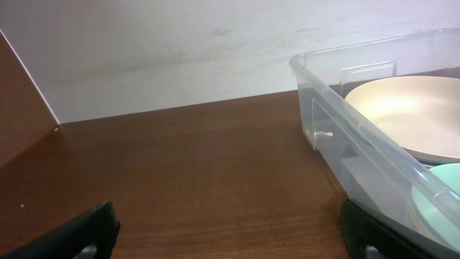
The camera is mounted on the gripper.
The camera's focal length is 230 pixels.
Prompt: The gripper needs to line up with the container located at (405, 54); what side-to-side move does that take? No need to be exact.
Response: Estimate: 29 centimetres right.

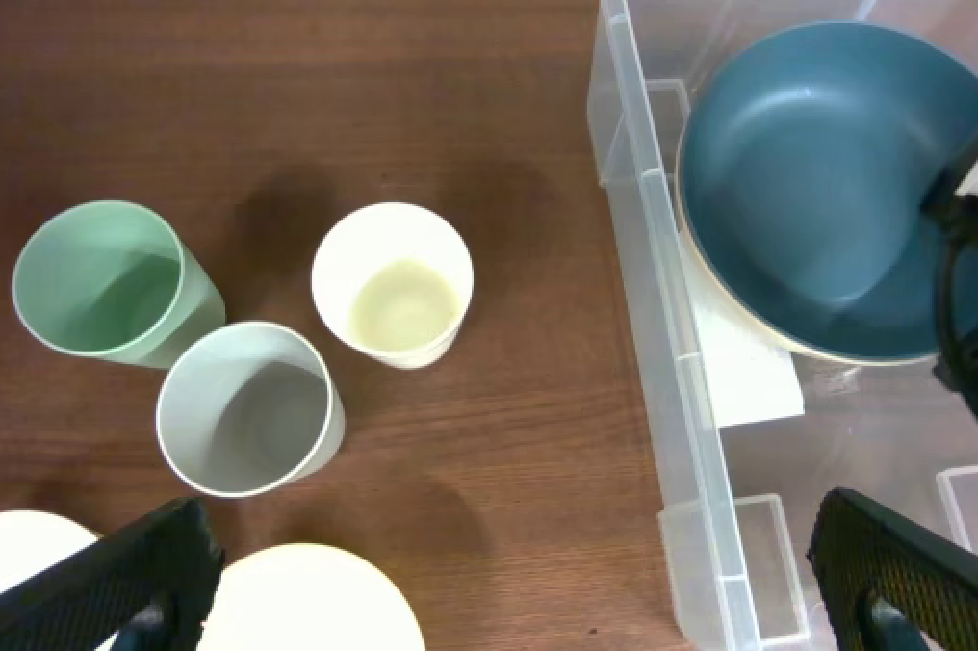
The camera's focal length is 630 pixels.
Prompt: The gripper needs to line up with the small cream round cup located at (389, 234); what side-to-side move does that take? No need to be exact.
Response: Estimate: 7 centimetres left.

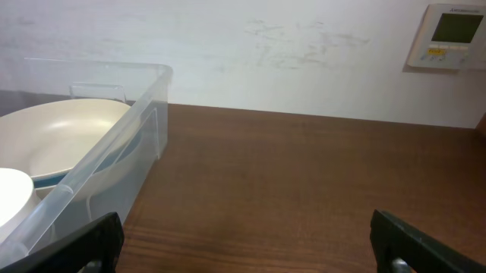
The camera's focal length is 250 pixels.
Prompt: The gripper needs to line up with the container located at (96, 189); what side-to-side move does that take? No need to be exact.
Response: Estimate: 13 centimetres left.

